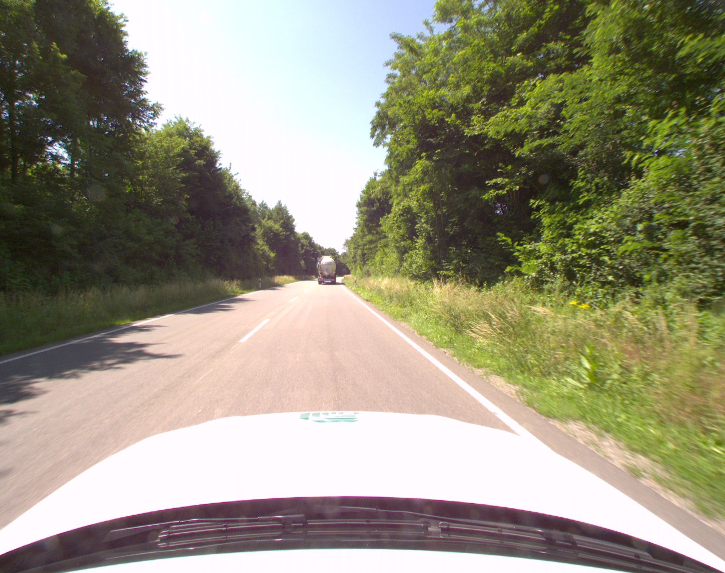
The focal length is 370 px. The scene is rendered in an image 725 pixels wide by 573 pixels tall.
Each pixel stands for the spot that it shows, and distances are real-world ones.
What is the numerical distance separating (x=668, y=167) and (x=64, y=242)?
1836 cm

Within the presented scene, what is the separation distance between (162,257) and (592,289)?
87.6 ft

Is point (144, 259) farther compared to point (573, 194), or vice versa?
point (144, 259)

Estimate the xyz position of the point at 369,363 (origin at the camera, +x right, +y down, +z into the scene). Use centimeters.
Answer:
(7, 127, 631)

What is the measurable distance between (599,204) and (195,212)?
34441 mm

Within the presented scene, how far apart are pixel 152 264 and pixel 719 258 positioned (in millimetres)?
25122

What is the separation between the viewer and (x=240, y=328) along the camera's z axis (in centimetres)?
1005

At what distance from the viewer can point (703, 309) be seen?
7.14 m

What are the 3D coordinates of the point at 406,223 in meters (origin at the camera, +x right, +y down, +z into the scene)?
(3.17, -4.86, 28.96)

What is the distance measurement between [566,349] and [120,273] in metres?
19.8

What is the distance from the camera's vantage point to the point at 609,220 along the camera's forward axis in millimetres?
8648

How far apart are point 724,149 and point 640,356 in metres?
4.42

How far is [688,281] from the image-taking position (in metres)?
7.17

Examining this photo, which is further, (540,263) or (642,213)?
(540,263)

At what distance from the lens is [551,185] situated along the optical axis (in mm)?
14207

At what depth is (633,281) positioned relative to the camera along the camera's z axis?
347 inches

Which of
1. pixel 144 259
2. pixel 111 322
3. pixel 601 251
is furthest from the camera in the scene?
pixel 144 259

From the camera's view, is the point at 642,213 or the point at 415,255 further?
the point at 415,255

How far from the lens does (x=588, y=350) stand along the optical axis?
5341 mm

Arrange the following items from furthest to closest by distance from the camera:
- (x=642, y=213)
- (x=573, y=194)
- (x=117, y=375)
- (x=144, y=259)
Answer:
(x=144, y=259), (x=573, y=194), (x=642, y=213), (x=117, y=375)

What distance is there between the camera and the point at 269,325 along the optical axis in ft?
35.6

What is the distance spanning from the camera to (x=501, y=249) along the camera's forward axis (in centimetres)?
1473

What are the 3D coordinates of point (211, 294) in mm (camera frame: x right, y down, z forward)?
(-9733, 490, 22684)
